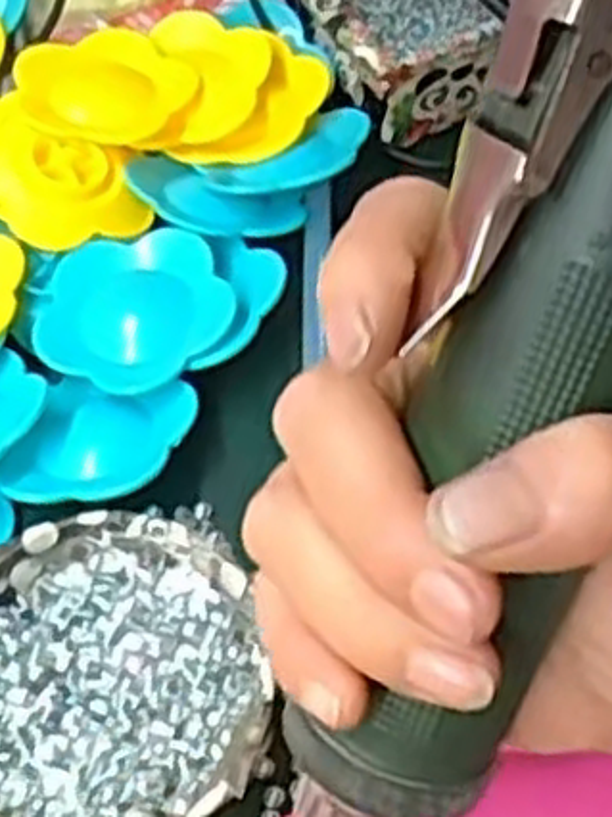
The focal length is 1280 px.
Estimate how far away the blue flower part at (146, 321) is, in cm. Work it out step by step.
Endpoints: (34, 313), (235, 313)
Actual size ≈ 8.1 cm
Size in pixels = 235 − 34 = 201 px
Depth = focal length × actual size / size in pixels = 1280 × 8.1 / 201 = 51.6 cm
